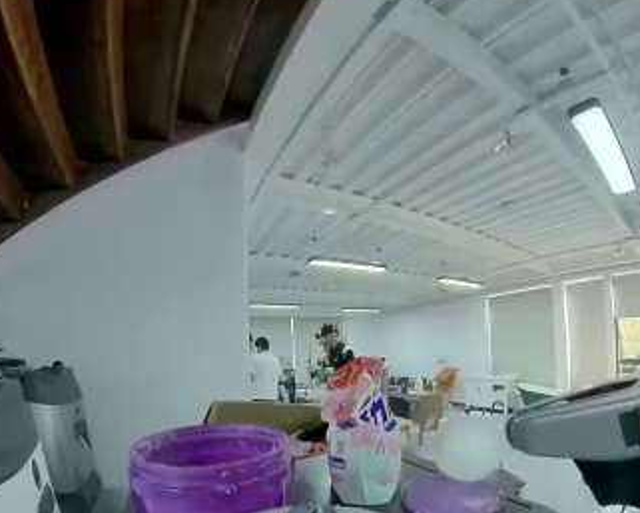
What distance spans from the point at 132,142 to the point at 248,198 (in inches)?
43.54

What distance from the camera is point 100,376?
1103mm

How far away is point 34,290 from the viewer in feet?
3.466

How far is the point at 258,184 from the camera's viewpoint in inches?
88.60

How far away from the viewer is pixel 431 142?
7.255 feet

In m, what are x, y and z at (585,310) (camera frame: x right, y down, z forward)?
(4.512, 0.574, 4.221)

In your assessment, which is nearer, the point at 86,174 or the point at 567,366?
the point at 86,174

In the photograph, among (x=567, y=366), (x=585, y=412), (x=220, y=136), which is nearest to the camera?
(x=585, y=412)

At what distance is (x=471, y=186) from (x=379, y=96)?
1.377m

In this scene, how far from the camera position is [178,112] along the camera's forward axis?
1.558 metres

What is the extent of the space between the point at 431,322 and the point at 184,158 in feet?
17.359

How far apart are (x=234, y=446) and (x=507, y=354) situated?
601.4 centimetres

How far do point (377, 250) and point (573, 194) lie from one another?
2396mm

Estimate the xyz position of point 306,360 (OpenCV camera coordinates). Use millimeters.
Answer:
(-225, 1667, 4702)

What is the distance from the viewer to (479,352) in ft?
16.710

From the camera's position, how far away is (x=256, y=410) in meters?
0.968

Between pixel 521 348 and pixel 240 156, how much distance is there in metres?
5.483

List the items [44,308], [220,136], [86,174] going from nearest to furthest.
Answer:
[44,308] → [86,174] → [220,136]

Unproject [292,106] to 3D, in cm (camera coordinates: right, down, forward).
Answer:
(-13.7, -78.4, 160.0)

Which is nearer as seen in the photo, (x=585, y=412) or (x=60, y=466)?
(x=585, y=412)

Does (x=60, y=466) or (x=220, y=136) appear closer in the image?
(x=60, y=466)

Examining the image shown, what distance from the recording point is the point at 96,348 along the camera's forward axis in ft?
3.711

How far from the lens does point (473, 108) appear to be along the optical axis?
1.850 m
